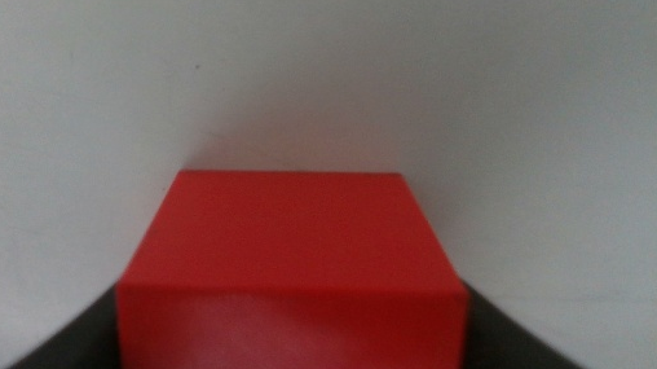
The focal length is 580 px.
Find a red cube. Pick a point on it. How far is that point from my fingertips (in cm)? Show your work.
Where the fingertips would meet: pixel (288, 314), depth ≈ 11.9 cm
Red cube: pixel (289, 268), depth ≈ 9.2 cm
Ahead = object depth - fingertip depth = 9.2 - 11.9 = -2.7 cm
Right of the fingertips ≈ -0.1 cm
Down from the fingertips ≈ -1.4 cm
Distance = √(ahead² + right² + down²) = √((-2.7)² + (-0.1)² + (-1.4)²) = 3.0 cm
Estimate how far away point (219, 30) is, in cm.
12.3
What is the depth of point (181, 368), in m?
0.089
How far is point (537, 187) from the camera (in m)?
0.136
